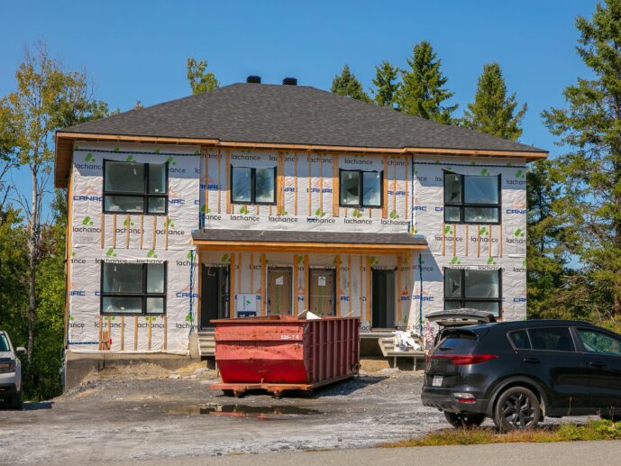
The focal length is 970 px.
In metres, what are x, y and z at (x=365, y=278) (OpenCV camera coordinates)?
(1.70, 1.42, 30.12)

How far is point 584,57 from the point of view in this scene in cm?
4374

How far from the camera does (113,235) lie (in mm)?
28083

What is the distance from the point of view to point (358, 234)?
2951 cm

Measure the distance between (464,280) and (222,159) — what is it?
8.30 meters

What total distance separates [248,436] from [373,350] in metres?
15.3

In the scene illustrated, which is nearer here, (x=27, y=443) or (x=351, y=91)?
(x=27, y=443)

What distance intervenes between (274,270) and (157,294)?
380 cm

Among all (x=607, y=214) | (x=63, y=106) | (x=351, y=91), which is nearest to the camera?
(x=607, y=214)

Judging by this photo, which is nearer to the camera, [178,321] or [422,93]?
[178,321]

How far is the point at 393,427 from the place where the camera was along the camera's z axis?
601 inches

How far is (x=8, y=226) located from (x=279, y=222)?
24401 millimetres

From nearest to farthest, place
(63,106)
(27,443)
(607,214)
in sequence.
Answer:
1. (27,443)
2. (607,214)
3. (63,106)

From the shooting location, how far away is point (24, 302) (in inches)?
2142

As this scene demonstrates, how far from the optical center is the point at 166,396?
73.1ft

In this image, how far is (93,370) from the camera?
2714cm

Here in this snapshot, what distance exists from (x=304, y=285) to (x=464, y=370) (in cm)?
1615

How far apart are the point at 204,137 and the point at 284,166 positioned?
2.70 metres

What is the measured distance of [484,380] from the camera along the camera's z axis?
13.7m

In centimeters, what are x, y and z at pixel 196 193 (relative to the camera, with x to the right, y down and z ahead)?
(-335, -117, 2870)

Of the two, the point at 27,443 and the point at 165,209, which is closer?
the point at 27,443

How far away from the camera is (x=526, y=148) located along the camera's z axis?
3041 cm

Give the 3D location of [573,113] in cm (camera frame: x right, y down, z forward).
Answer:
(1176, -536, 4359)
